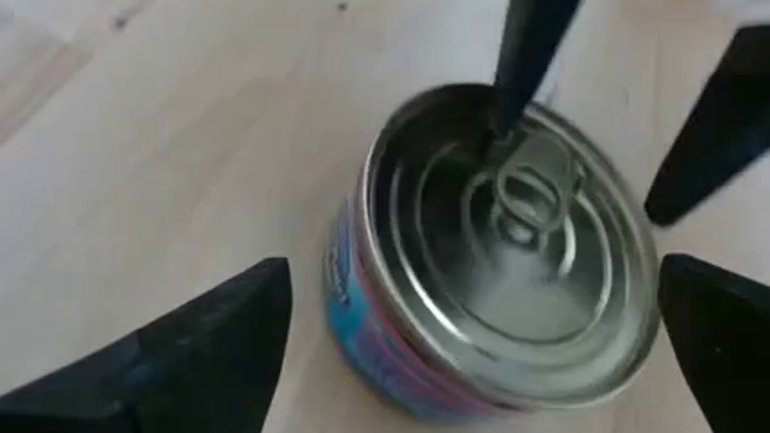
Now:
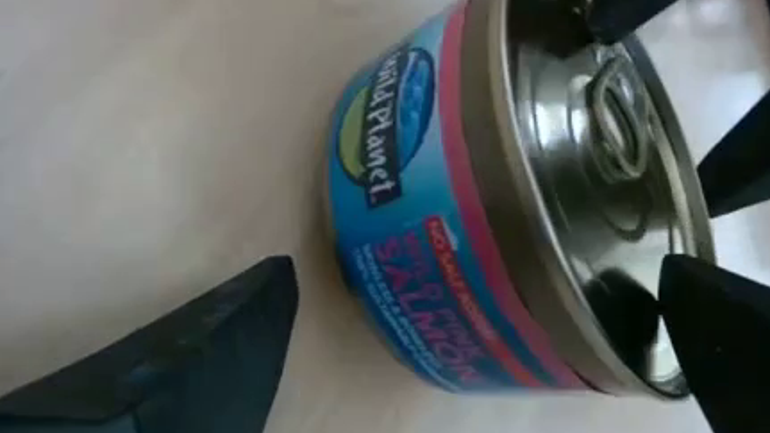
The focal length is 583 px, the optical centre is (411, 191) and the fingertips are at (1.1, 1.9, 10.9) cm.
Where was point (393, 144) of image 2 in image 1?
[341, 269]
